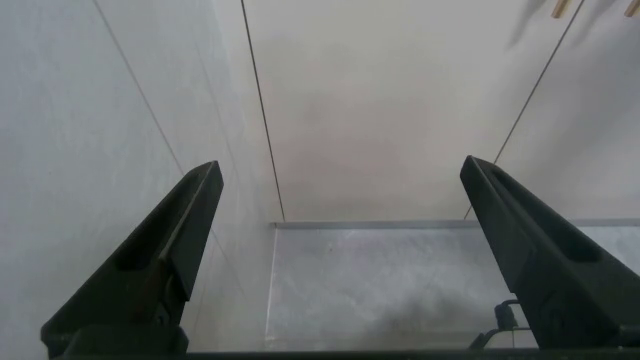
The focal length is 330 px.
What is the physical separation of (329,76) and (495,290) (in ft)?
2.004

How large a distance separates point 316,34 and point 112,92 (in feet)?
0.820

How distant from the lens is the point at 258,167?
568mm

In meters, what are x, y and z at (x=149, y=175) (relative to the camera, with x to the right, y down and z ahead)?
(-0.136, -0.006, 0.260)

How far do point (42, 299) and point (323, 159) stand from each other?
433 millimetres

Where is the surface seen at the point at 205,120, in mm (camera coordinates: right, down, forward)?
(-125, -70, 361)

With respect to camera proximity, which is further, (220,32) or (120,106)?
(220,32)

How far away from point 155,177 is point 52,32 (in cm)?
12.3

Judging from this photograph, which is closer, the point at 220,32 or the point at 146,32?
the point at 146,32

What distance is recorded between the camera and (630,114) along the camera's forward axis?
0.514 meters

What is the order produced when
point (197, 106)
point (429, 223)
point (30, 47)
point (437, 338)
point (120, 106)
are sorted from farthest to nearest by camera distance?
1. point (429, 223)
2. point (437, 338)
3. point (197, 106)
4. point (120, 106)
5. point (30, 47)

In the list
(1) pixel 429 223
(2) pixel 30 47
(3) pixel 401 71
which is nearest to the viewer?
(2) pixel 30 47

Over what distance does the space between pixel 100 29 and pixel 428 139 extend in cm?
45.8

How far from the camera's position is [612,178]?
0.635 meters

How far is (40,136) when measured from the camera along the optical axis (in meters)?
0.166

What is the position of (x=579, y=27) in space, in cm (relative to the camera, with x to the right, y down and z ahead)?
(32.4, -19.3, 40.0)

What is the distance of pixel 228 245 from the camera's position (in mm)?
445

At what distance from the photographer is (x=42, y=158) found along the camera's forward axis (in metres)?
0.166

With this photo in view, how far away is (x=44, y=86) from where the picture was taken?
16.7cm

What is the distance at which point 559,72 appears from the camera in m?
0.448

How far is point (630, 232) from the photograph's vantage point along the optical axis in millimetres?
806

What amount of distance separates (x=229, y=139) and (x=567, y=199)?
0.705 m
